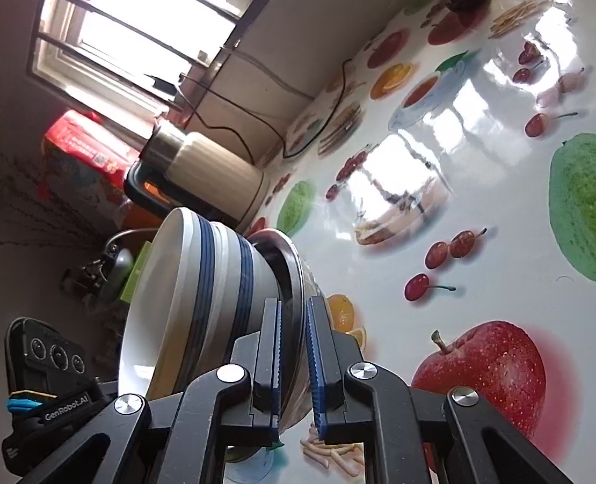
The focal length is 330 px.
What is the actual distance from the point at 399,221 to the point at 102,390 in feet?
0.820

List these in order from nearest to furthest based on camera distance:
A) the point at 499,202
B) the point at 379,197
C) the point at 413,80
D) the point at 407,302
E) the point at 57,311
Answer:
the point at 499,202 < the point at 407,302 < the point at 379,197 < the point at 413,80 < the point at 57,311

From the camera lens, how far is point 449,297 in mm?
185

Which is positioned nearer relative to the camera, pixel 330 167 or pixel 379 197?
pixel 379 197

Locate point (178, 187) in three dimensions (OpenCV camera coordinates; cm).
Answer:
(-20.9, -9.4, 54.6)

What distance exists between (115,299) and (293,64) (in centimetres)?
66.4

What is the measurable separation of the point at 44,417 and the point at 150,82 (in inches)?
31.31

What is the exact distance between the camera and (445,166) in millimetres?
236

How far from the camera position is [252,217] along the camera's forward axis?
59.4 centimetres

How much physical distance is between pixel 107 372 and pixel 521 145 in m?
1.294

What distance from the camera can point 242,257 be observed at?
0.440 feet

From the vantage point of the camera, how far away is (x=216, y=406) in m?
0.070

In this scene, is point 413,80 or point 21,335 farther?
point 413,80

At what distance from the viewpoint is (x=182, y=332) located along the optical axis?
0.108 metres

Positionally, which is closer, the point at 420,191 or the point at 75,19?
the point at 420,191

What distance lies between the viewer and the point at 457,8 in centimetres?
29.3

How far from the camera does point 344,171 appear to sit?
0.378 metres

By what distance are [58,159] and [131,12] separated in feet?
1.354

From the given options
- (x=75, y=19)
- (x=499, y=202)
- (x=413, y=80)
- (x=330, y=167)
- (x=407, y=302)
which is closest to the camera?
(x=499, y=202)

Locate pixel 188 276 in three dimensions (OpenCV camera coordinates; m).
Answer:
(-0.039, 0.013, 0.113)

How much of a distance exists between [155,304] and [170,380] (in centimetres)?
9.8

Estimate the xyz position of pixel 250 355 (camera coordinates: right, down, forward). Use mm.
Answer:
(-14, 33, 92)

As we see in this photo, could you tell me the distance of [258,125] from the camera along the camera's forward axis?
2.394ft
